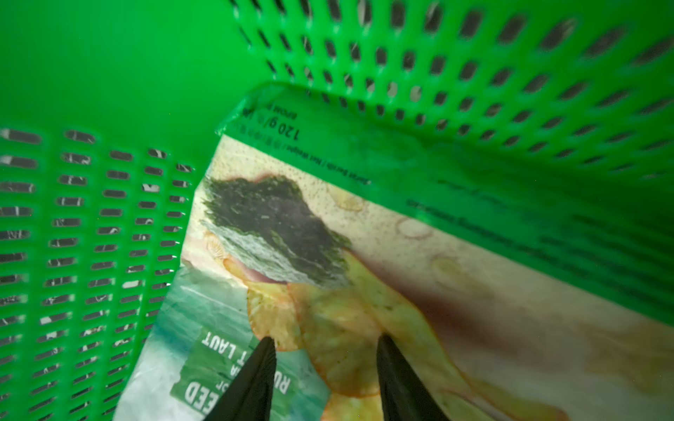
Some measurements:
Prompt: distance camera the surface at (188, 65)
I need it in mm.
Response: 81 millimetres

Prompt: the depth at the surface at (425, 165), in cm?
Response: 7.5 centimetres

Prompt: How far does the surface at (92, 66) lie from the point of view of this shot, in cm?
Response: 7.2 centimetres

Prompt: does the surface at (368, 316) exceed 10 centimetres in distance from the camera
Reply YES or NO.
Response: NO

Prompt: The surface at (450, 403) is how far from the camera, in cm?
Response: 8.3 centimetres

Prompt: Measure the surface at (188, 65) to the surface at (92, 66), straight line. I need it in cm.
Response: 2.6 centimetres

